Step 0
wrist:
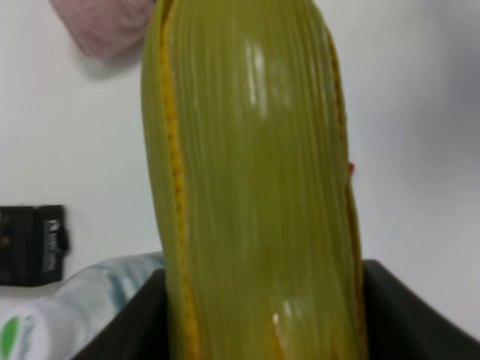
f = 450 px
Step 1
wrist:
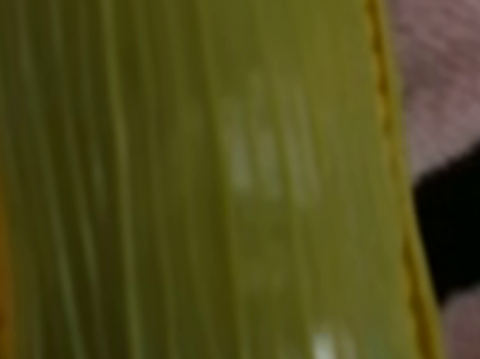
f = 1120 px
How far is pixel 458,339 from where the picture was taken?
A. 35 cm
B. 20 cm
B

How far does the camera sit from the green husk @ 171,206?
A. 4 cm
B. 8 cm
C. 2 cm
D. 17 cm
B

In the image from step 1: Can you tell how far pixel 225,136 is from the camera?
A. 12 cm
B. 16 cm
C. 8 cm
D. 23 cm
C

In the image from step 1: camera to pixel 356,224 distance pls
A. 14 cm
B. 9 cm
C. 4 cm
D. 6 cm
B

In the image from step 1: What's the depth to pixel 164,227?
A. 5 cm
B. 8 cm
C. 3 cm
B

